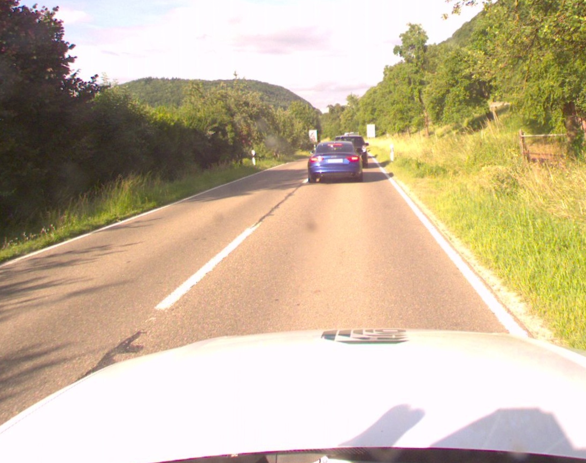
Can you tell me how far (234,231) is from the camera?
8.75 meters

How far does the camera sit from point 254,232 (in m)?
8.63

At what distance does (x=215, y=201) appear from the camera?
13643mm

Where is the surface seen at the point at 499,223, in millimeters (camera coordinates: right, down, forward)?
(3064, -106, 7443)

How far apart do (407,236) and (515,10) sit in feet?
12.4

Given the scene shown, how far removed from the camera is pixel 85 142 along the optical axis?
48.8 ft

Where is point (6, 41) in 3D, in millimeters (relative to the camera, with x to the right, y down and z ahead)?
(-6755, -4485, 12671)

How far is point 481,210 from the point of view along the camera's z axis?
872cm

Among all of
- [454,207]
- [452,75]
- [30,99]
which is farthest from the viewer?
[452,75]

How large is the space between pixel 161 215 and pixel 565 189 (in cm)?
821

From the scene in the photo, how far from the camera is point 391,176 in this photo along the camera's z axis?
1895cm

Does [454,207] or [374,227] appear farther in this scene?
[454,207]

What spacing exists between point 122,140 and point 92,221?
9334mm

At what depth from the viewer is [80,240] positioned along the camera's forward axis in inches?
356

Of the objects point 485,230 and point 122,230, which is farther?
point 122,230

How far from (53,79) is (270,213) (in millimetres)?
8360

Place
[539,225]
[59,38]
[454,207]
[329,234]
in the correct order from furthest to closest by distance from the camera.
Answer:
[59,38], [454,207], [329,234], [539,225]

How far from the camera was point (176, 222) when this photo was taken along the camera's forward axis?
1037 cm

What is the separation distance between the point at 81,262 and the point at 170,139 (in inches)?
807

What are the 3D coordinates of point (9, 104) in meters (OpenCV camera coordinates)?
(-6.59, -3.02, 12.82)

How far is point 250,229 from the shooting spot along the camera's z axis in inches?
366

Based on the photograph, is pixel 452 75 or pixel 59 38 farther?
pixel 452 75

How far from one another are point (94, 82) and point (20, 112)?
2261 millimetres
